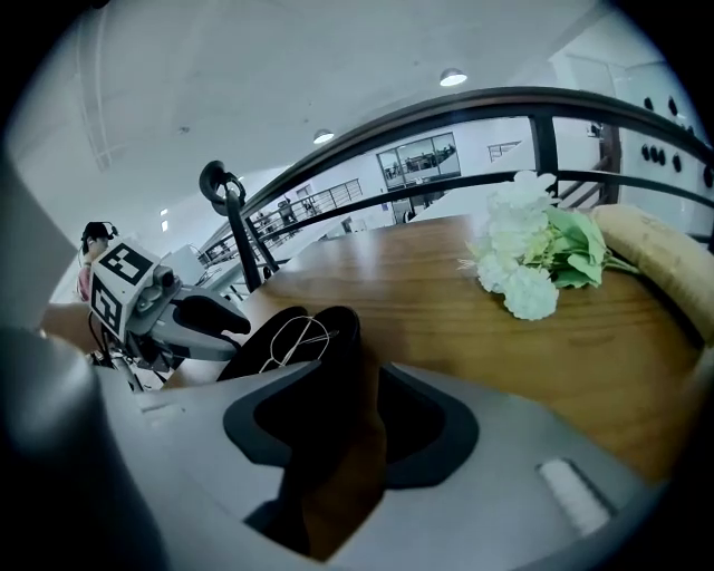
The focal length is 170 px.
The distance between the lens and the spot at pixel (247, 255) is 0.42 m.
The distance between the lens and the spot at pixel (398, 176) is 5.07 m.
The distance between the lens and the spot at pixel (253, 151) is 2.86 m.
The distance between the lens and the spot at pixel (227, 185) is 0.48 m.
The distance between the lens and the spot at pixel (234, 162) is 2.78 m.
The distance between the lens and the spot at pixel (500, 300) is 0.13 m.
